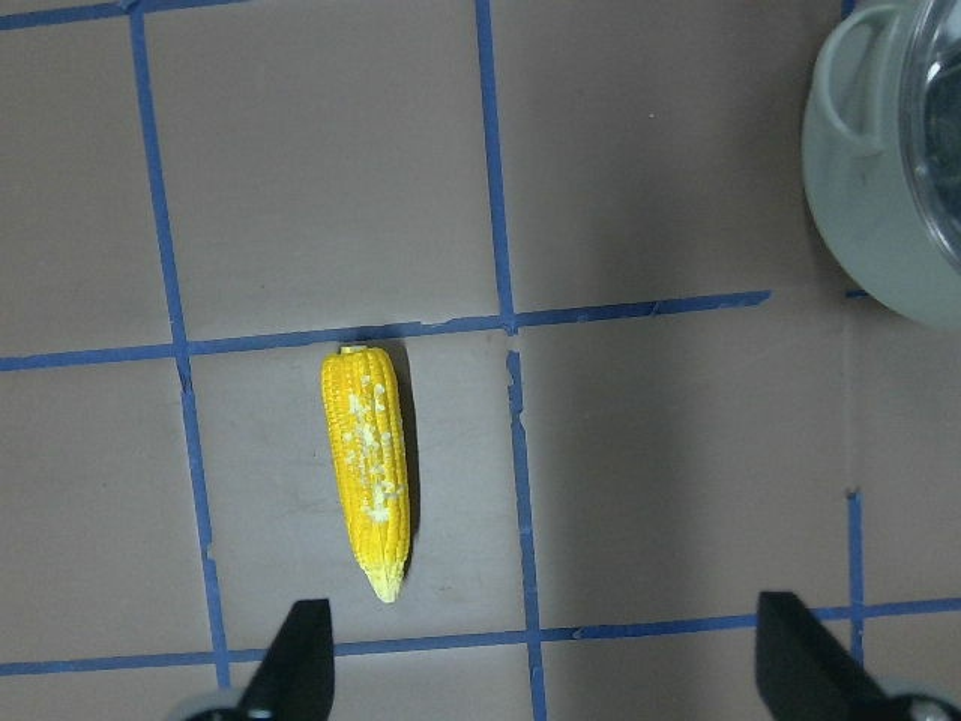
Q: Does the lid come before or after the image centre in a right-to-left scan?
A: before
Q: Which direction, left or right, is a sideways-moving arm going if it passes over the corn before the lid?
A: right
Q: A scanner reads this picture one horizontal line at a time, beginning with the bottom line. Which of the lid or the corn does it reach first?
A: the corn
